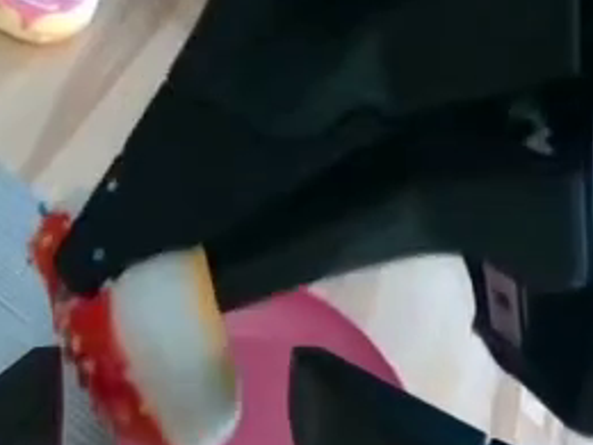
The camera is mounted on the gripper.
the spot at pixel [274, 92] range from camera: 101mm
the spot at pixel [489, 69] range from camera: 107mm
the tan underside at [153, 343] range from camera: 97mm
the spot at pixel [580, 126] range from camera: 123mm
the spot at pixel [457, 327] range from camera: 546mm
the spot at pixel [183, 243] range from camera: 101mm
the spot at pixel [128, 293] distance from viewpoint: 97mm
